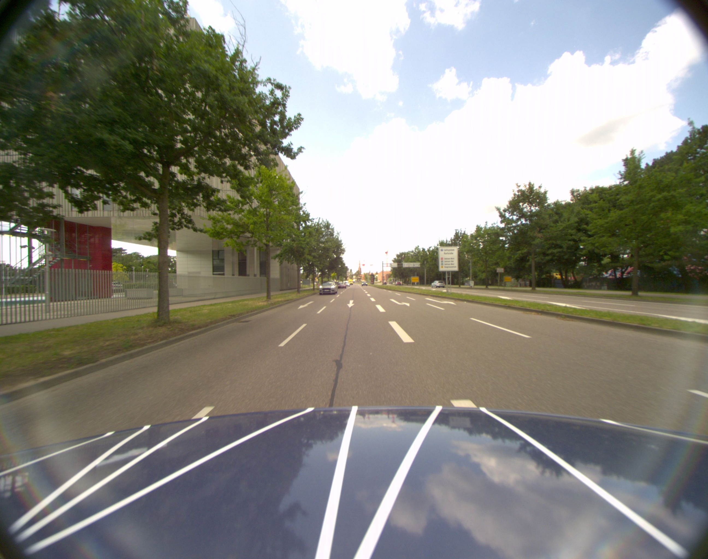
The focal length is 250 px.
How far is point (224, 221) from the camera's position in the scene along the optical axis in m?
14.4

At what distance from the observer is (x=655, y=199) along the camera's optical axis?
1479 cm

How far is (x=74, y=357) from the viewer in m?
5.44

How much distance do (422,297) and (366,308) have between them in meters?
8.85

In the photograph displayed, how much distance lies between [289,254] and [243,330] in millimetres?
17356

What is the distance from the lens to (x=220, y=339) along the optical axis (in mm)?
7468

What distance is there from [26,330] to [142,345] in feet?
21.9

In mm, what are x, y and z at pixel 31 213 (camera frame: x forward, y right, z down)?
(6704, -8748, -1841)

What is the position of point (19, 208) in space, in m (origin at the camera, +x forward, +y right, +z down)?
(7.46, -10.08, -2.20)

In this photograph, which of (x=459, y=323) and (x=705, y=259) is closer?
(x=459, y=323)

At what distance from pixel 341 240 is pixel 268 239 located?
33.1m

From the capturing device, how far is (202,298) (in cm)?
2100

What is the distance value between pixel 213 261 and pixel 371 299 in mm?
34497

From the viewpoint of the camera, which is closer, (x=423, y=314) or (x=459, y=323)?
(x=459, y=323)

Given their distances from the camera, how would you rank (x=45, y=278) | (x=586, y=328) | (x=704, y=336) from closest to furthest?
(x=704, y=336)
(x=586, y=328)
(x=45, y=278)

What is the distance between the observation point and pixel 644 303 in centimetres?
1535

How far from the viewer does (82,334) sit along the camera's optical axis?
8.03 m

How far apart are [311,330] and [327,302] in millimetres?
10724

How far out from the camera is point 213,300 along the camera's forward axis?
22.6 meters

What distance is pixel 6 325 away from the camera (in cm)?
980

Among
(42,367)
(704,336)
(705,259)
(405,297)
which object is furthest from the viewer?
(705,259)

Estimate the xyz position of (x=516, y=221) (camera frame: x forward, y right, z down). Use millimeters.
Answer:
(26857, 17382, -6539)

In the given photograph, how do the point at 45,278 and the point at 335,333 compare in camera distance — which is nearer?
the point at 335,333
